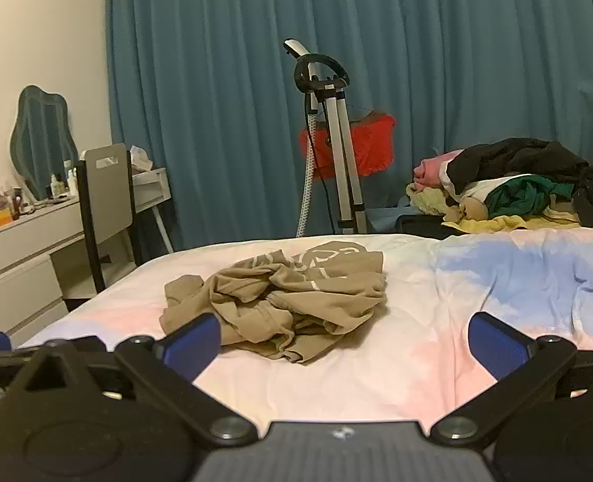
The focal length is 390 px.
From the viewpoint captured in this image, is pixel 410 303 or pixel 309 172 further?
pixel 309 172

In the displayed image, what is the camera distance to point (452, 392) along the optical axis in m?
0.308

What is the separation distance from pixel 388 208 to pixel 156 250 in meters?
1.221

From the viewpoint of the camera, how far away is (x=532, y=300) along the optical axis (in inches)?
16.33

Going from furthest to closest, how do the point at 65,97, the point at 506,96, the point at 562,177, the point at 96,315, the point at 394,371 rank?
the point at 65,97 > the point at 506,96 > the point at 562,177 > the point at 96,315 > the point at 394,371

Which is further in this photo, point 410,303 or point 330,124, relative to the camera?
point 330,124

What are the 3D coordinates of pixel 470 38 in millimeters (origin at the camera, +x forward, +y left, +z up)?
(1257, -659, 800)

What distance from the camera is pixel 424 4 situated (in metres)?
1.280

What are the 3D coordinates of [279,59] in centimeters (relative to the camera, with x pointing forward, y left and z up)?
(155.0, 9.0, 78.2)

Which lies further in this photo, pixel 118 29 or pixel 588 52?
pixel 118 29

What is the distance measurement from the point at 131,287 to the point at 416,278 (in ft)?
1.668

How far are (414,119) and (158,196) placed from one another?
124.3cm

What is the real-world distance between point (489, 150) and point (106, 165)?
54.75 inches

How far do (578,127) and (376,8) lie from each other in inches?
37.71

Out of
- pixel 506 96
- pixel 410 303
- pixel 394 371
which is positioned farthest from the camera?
pixel 506 96

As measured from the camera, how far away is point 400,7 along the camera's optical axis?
131.7 cm

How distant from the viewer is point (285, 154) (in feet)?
5.501

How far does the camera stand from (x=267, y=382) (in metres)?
0.385

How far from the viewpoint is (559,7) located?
1.058m

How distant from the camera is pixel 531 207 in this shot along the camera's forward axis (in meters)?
1.021

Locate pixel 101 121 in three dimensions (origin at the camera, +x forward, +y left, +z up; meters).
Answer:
(1.915, 1.113, 0.651)

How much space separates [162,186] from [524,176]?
1606 mm

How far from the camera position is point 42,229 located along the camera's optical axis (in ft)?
3.910
